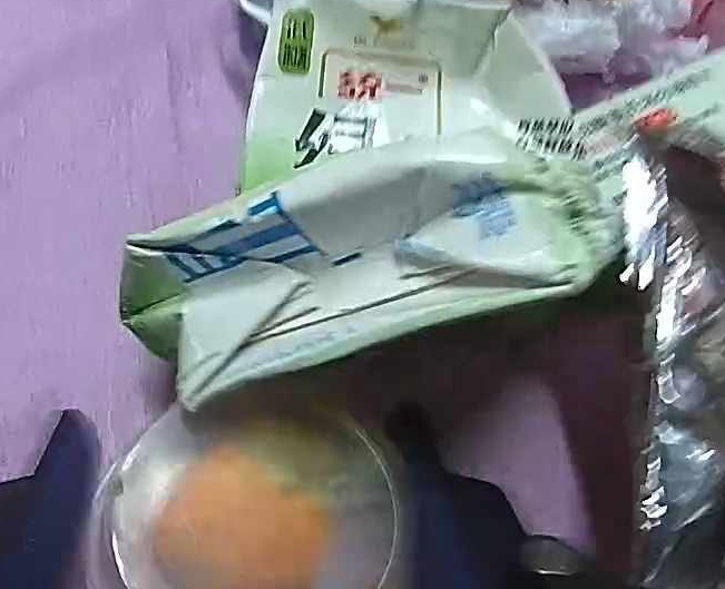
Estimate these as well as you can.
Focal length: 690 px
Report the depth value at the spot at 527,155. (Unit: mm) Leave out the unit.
115
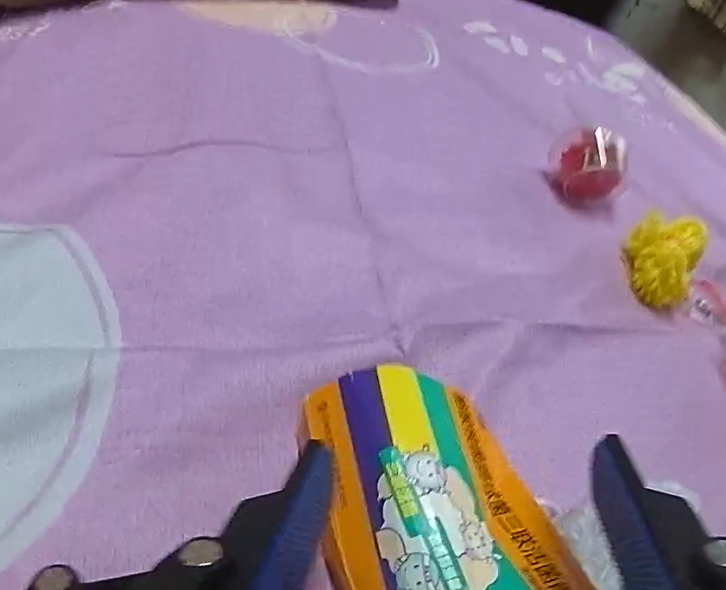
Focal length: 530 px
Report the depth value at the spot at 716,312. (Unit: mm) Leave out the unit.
282
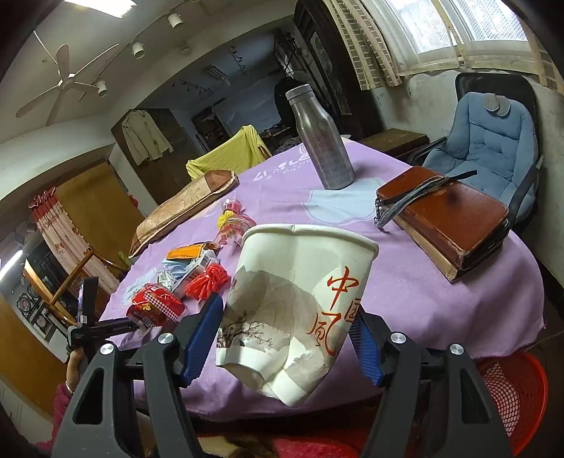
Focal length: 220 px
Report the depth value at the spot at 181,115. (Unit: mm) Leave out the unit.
3880
